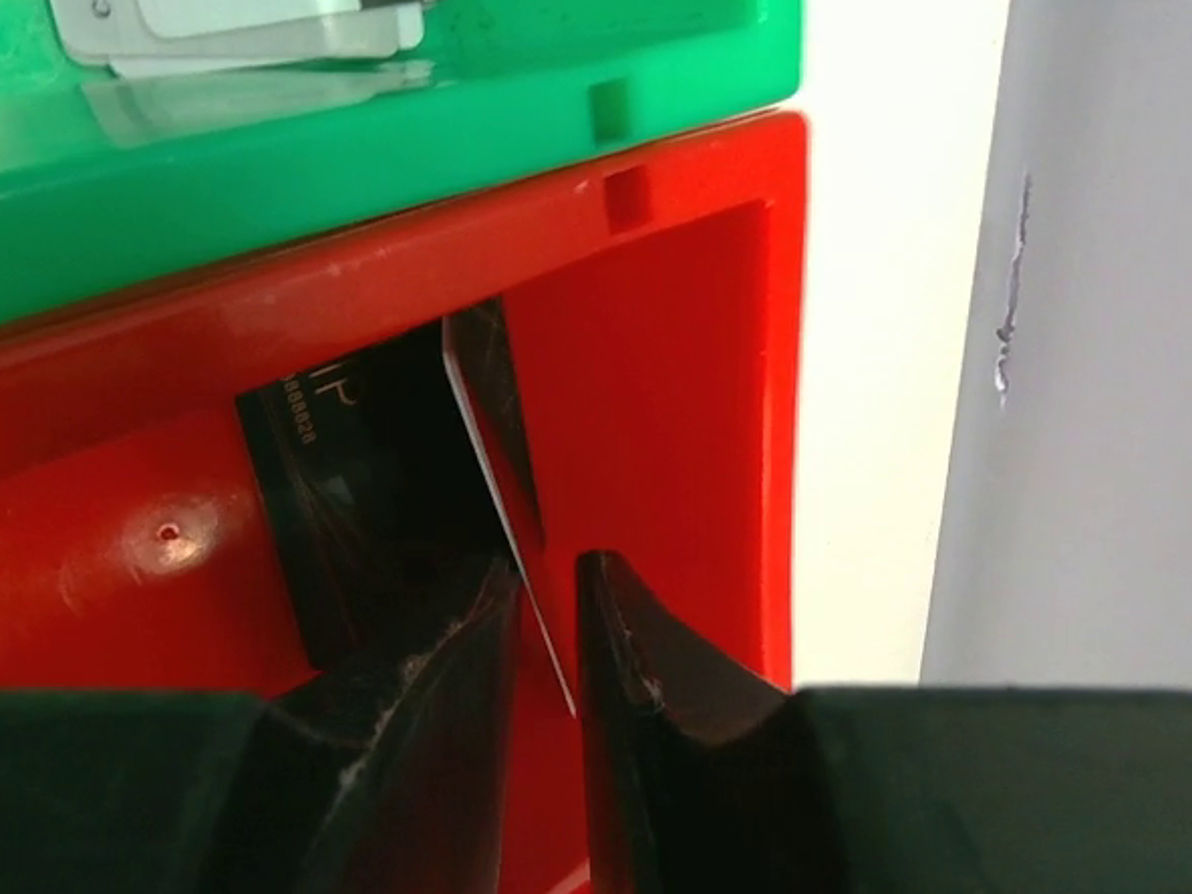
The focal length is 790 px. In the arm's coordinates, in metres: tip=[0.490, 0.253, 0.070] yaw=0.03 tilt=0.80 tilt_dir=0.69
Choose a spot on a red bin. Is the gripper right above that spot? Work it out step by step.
Red bin: pixel (685, 321)
Spot straight below the gripper: (442, 485)
Error right in the picture: about 0.015 m
Error up in the picture: about 0.046 m
Picture right, in the arm's axes = (cos(yaw), sin(yaw)) = (cos(0.03), sin(0.03)) = (1.000, 0.030)
Picture up, in the arm's axes = (-sin(yaw), cos(yaw)) = (-0.030, 1.000)
Move = error right * picture right + error up * picture up = 0.015 * (1.000, 0.030) + 0.046 * (-0.030, 1.000) = (0.014, 0.046) m
Goal = tip + move = (0.490, 0.253) + (0.014, 0.046) = (0.504, 0.299) m
Distance to move = sqrt(0.014^2 + 0.046^2) = 0.048 m
Lined up (within 0.02 m)? 0.048 >= 0.02, so no
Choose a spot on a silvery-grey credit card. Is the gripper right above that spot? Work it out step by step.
Silvery-grey credit card: pixel (244, 21)
Spot straight below the gripper: (442, 485)
Error right in the picture: about -0.030 m
Error up in the picture: about 0.090 m
Picture right, in the arm's axes = (cos(yaw), sin(yaw)) = (cos(0.03), sin(0.03)) = (1.000, 0.030)
Picture up, in the arm's axes = (-sin(yaw), cos(yaw)) = (-0.030, 1.000)
Move = error right * picture right + error up * picture up = -0.030 * (1.000, 0.030) + 0.090 * (-0.030, 1.000) = (-0.033, 0.089) m
Goal = tip + move = (0.490, 0.253) + (-0.033, 0.089) = (0.457, 0.342) m
Distance to move = sqrt((-0.033)^2 + 0.089^2) = 0.095 m
Lined up (within 0.02 m)? 0.095 >= 0.02, so no
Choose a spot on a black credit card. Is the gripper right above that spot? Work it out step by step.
Black credit card: pixel (357, 504)
Spot straight below the gripper: (442, 485)
Error right in the picture: about -0.019 m
Error up in the picture: about 0.001 m
Picture right, in the arm's axes = (cos(yaw), sin(yaw)) = (cos(0.03), sin(0.03)) = (1.000, 0.030)
Picture up, in the arm's axes = (-sin(yaw), cos(yaw)) = (-0.030, 1.000)
Move = error right * picture right + error up * picture up = -0.019 * (1.000, 0.030) + 0.001 * (-0.030, 1.000) = (-0.019, 0.000) m
Goal = tip + move = (0.490, 0.253) + (-0.019, 0.000) = (0.471, 0.253) m
Distance to move = sqrt((-0.019)^2 + 0.000^2) = 0.019 m
Lined up (within 0.02 m)? 0.019 < 0.02, so yes
